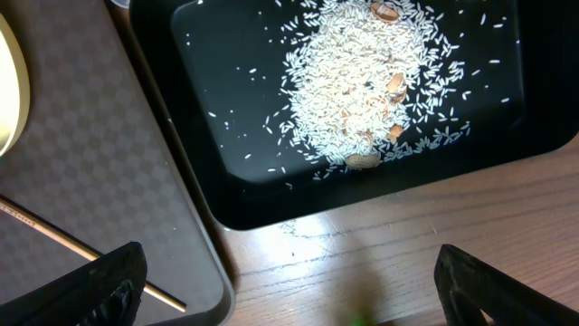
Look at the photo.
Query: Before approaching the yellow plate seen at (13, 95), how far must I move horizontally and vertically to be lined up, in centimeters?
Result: 22.9 cm to the left, then 2.1 cm up
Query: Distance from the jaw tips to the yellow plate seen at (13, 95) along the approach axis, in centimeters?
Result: about 17.0 cm
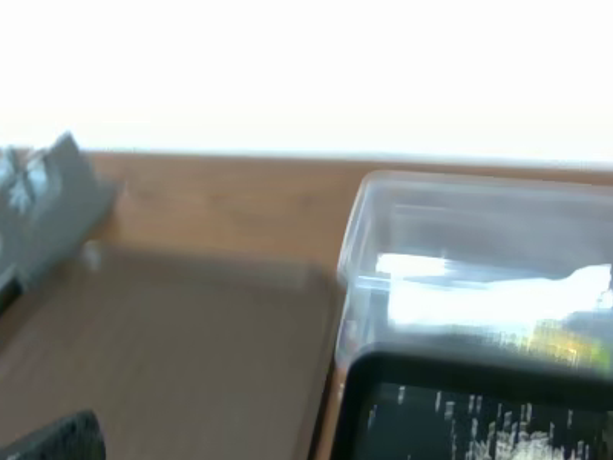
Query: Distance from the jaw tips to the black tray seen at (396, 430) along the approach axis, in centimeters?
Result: about 21.7 cm
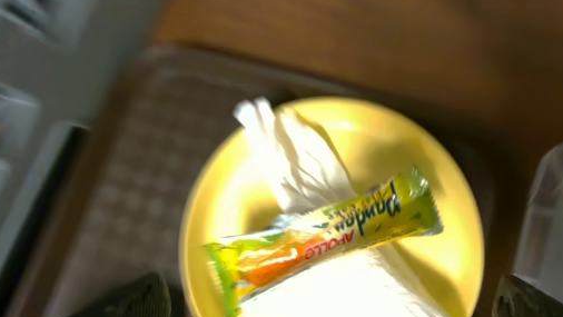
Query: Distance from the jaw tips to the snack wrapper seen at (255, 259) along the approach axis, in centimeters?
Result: about 9.5 cm
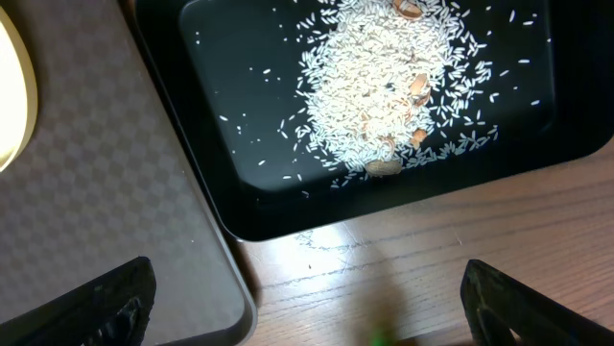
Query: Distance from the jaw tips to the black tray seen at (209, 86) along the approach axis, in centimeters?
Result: about 17.3 cm
